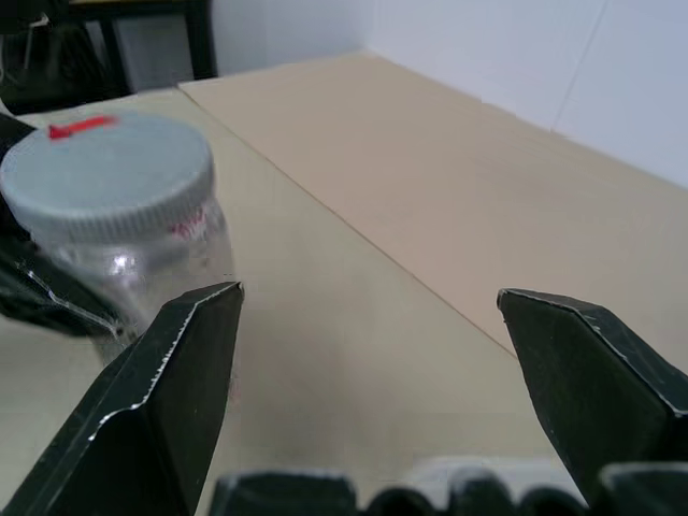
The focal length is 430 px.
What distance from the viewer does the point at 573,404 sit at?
0.07 meters

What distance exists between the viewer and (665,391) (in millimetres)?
58

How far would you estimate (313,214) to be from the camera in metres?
0.42

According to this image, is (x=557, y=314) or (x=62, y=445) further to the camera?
(x=557, y=314)

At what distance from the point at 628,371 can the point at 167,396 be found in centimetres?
6.8

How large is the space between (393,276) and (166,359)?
0.991ft

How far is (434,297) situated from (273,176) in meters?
0.23

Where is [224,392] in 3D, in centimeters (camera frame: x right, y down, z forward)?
(-2.4, 2.7, 8.6)

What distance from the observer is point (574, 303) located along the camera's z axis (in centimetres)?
7.7

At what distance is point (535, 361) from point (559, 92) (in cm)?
64.7

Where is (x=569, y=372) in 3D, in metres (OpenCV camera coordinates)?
(0.041, 0.020, 0.074)

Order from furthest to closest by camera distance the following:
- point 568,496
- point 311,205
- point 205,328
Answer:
1. point 311,205
2. point 205,328
3. point 568,496

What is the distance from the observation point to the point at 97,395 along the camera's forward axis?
0.06 metres

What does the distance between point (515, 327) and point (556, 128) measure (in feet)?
2.10

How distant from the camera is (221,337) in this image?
0.278ft

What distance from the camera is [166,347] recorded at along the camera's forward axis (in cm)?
6.4

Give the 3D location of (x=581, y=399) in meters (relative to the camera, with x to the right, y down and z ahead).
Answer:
(0.041, 0.024, 0.072)

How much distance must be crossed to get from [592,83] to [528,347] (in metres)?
0.62

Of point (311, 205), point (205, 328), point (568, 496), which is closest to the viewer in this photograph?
point (568, 496)

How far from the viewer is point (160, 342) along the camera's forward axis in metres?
0.07

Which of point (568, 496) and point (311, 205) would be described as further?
point (311, 205)

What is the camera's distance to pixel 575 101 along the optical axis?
1.948ft

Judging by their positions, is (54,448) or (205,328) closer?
(54,448)
